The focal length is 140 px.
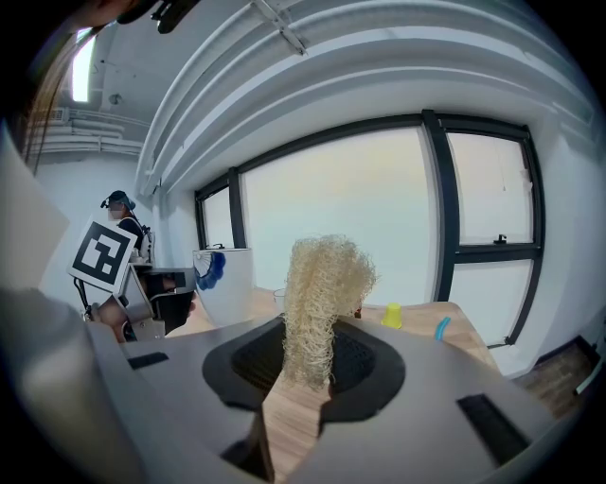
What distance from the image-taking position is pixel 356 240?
0.93 m

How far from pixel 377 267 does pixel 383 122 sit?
957mm

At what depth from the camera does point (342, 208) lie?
94.5cm

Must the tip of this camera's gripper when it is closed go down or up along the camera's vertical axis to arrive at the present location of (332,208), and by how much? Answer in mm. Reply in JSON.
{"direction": "up", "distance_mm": 305}

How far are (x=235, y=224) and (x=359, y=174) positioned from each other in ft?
3.94

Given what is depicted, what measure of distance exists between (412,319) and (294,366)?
0.58 meters

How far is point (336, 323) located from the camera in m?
0.09

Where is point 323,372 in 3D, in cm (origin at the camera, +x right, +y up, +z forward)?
(1.4, -9.2, 8.1)

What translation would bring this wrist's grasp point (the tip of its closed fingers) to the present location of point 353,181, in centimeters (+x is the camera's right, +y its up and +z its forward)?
(33.9, 47.8, 77.9)

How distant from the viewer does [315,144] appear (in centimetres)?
94.7

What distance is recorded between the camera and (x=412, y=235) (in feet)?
2.53

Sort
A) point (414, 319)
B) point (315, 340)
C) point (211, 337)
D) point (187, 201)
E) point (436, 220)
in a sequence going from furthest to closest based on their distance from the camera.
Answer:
point (187, 201) → point (436, 220) → point (414, 319) → point (315, 340) → point (211, 337)

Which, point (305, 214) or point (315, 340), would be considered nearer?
point (315, 340)

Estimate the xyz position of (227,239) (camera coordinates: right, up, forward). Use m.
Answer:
(-0.891, 0.055, 1.556)

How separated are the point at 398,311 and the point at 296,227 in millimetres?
884

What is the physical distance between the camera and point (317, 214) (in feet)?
3.38

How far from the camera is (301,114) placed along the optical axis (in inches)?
27.29

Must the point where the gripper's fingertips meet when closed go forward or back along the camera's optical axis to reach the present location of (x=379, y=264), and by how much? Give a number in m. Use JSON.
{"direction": "forward", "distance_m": 0.774}

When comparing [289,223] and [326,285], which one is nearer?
[326,285]

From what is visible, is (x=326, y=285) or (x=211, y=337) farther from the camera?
(x=326, y=285)

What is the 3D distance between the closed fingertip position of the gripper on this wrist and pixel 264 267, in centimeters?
129.4

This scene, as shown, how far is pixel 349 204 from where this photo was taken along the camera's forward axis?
3.015 feet

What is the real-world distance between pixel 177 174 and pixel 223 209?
0.86 metres

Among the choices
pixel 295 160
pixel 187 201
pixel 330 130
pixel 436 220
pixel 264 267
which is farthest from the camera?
pixel 187 201

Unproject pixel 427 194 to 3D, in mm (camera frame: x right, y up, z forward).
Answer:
(762, 310, 696)

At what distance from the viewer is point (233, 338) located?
0.06 metres

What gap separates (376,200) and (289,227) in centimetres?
67.6
